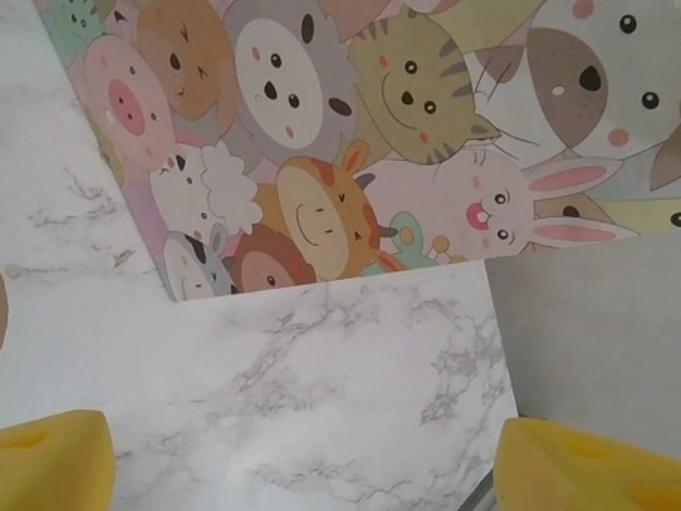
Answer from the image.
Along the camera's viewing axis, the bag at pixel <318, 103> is 8.4 inches out.
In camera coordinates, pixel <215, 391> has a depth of 13.9 inches.
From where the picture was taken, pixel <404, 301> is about 20.5 inches away.
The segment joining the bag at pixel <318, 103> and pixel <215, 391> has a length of 8.2 inches.
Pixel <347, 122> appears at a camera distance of 8.2 inches.
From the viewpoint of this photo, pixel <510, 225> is 7.7 inches away.
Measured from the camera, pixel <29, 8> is 11.5 inches away.
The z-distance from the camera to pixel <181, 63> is 9.7 inches.
